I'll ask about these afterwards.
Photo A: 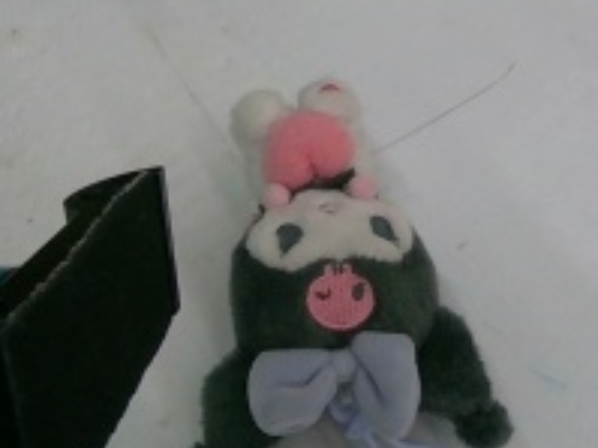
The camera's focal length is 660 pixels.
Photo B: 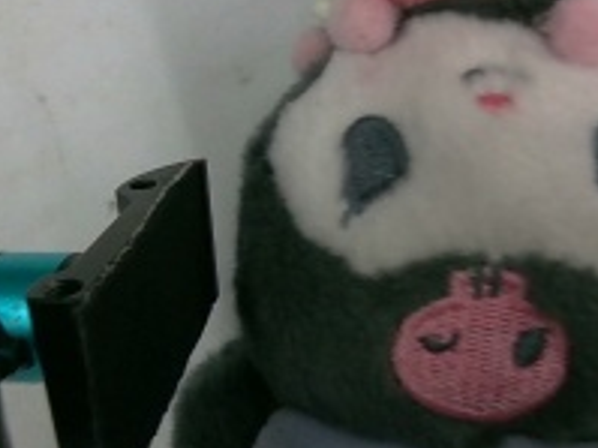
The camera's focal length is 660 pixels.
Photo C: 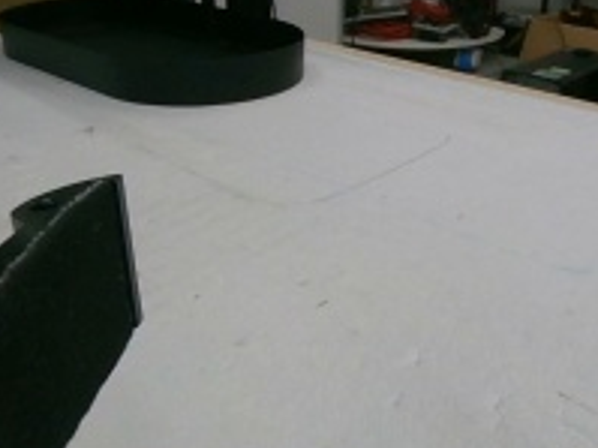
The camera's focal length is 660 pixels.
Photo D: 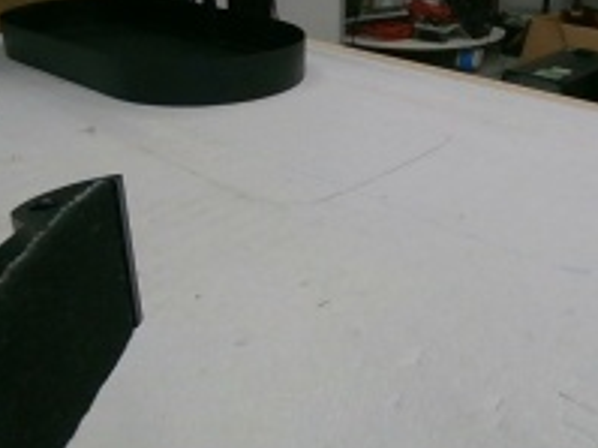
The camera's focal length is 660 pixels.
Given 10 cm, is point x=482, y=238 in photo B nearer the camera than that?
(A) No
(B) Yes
(B) Yes
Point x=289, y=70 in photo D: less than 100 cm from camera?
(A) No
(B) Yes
(B) Yes
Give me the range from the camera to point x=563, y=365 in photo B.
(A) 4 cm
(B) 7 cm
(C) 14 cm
(B) 7 cm
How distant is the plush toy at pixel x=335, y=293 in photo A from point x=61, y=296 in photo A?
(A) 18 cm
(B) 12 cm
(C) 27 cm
(B) 12 cm
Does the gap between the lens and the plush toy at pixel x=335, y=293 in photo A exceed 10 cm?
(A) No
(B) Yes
(B) Yes
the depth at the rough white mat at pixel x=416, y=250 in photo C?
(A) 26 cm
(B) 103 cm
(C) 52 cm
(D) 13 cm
(A) 26 cm
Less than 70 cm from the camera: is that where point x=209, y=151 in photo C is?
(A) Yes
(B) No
(A) Yes
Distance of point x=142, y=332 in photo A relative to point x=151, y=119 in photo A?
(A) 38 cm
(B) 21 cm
(B) 21 cm
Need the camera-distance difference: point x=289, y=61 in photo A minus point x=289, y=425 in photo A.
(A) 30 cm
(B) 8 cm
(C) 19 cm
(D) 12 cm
(D) 12 cm
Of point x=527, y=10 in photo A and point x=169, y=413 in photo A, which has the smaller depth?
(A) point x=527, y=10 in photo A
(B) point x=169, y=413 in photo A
(B) point x=169, y=413 in photo A
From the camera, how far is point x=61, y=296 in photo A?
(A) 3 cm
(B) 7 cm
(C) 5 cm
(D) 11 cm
(B) 7 cm
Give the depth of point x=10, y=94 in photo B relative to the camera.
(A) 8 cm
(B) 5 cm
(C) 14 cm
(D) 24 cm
(C) 14 cm
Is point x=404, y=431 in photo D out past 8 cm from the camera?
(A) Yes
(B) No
(A) Yes
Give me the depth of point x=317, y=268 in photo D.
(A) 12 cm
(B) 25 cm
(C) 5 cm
(B) 25 cm
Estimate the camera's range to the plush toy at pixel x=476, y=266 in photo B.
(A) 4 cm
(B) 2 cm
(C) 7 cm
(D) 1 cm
(C) 7 cm
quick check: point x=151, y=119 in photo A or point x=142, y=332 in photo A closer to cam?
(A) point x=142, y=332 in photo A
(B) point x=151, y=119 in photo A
(A) point x=142, y=332 in photo A
